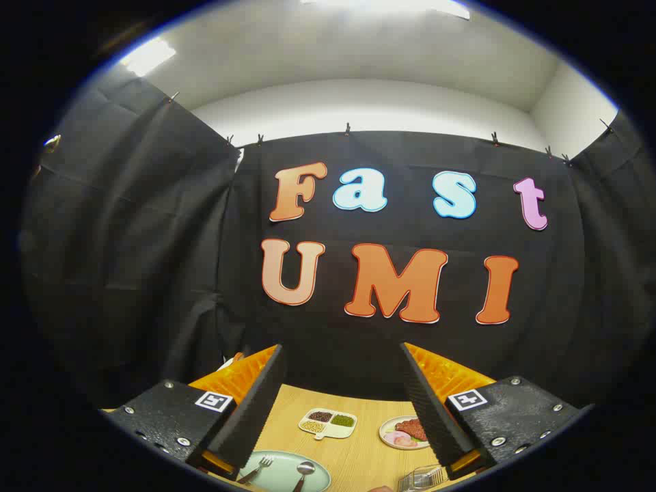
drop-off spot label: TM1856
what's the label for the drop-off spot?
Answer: the drop-off spot label is TM1856.
The surface at <327, 96> or the divided tray @ <328, 422>, which one's closer?
Answer: The divided tray @ <328, 422>
How much distance separates the camera from the surface at <260, 285>, in cm?
Answer: Roughly 98.8cm
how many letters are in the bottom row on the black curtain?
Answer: there are three letters in the bottom row.
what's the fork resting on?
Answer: the fork is on the pale green plate.
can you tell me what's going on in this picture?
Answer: a two-fingered gripper is over a wooden table with dishes of food and cutlery, in front of a black curtain with colourful letters spelling fast umi.
What's the range from the camera to the surface at <413, 412>, in cm?
Answer: Roughly 51.6cm
